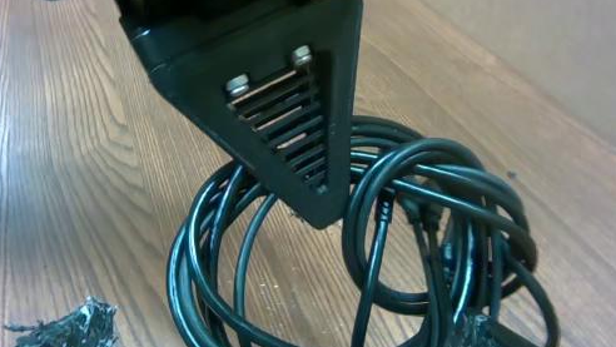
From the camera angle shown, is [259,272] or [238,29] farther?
[259,272]

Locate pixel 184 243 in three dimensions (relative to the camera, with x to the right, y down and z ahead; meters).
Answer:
(-0.040, 0.023, 0.130)

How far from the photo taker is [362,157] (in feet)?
0.499

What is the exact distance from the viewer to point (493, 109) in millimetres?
540

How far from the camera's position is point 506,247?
0.161 m

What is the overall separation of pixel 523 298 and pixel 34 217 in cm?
43.7

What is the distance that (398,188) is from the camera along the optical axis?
0.494 ft

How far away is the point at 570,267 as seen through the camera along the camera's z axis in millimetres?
384

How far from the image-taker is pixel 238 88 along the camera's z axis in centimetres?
11.4

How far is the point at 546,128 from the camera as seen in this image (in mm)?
524

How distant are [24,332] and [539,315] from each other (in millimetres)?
406

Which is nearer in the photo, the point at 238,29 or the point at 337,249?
the point at 238,29

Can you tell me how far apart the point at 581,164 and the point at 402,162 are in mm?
440

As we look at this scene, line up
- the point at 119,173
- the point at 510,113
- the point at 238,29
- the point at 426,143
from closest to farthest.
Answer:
1. the point at 238,29
2. the point at 426,143
3. the point at 119,173
4. the point at 510,113

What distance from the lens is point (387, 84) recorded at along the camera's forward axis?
55.2 cm

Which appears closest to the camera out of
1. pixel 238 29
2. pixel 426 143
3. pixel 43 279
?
pixel 238 29

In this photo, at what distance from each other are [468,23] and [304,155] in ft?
2.088

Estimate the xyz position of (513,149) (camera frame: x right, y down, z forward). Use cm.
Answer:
(24.1, -2.8, 48.8)

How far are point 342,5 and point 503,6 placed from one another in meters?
0.593

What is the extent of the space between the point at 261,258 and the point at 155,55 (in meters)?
0.270

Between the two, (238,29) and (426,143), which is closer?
(238,29)

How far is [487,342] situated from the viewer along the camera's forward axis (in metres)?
0.078

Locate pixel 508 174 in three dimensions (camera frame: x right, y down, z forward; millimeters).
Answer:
(221, 1, 458)
